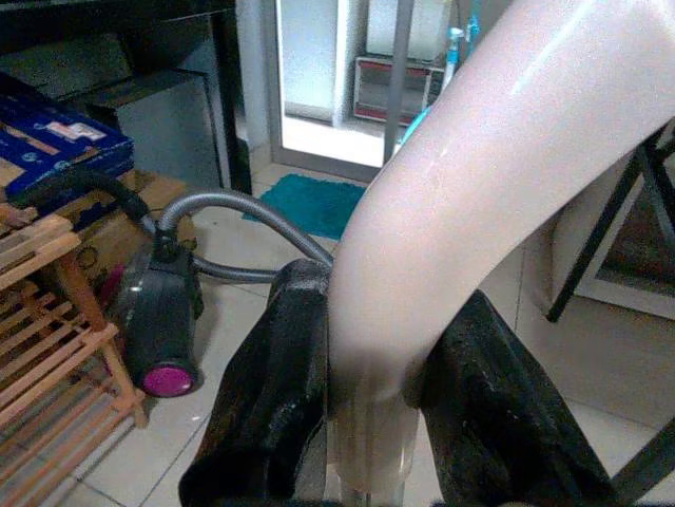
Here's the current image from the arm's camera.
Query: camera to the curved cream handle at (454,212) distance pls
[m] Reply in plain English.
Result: Around 0.057 m.
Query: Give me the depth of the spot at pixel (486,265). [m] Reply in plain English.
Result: Approximately 0.062 m.
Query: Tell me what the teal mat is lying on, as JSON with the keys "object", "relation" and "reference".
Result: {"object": "teal mat", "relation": "on", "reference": "tiled floor"}
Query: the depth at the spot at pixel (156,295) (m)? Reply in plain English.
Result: Estimated at 0.774 m.
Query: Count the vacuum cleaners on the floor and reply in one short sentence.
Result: There is one vacuum cleaner.
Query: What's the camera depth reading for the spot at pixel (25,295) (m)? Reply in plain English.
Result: The camera is 0.764 m from the spot at pixel (25,295).
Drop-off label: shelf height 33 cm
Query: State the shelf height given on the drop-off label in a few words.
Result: 33 cm
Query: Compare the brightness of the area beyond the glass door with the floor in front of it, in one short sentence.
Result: The area beyond the glass door is much brighter than the floor in front of it.
